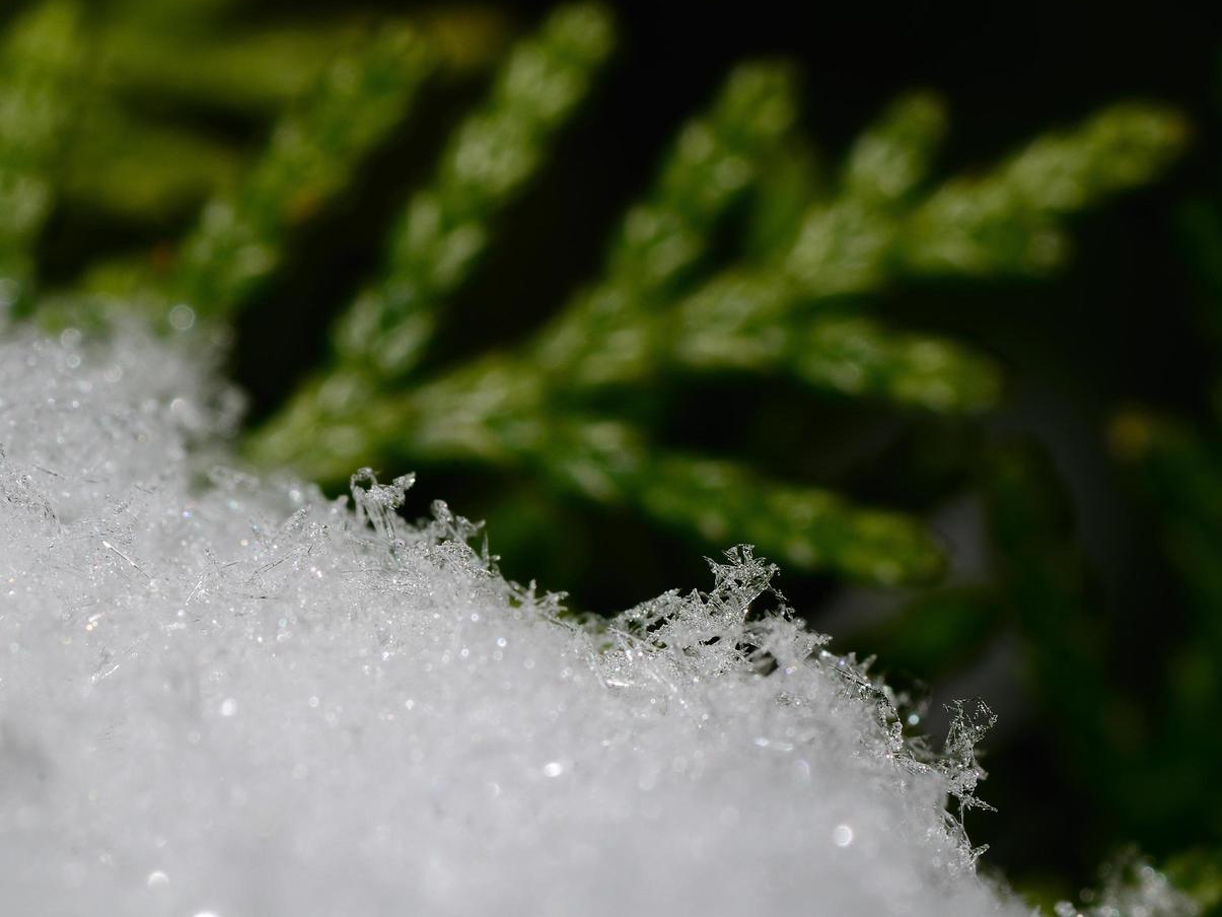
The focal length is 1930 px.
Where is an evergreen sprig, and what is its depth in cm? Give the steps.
Location: (713, 313)
Edges: (256, 434), (1178, 141)
Size in pixels = sqrt((1178 - 256)^2 + (434 - 141)^2) = 967 px
Actual size ≈ 2.8 cm
Distance from the camera = focal length * actual size / size in pixels = 1930 * 2.8 / 967 = 5.6 cm
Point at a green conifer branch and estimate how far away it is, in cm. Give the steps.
Location: (297, 172)
Edges: (174, 323), (415, 34)
Size in pixels = sqrt((415 - 174)^2 + (323 - 34)^2) = 376 px
Actual size ≈ 1.1 cm
Distance from the camera = focal length * actual size / size in pixels = 1930 * 1.1 / 376 = 5.6 cm
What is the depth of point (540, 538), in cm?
5.5
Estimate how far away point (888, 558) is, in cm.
4.9
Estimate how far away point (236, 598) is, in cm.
3.4
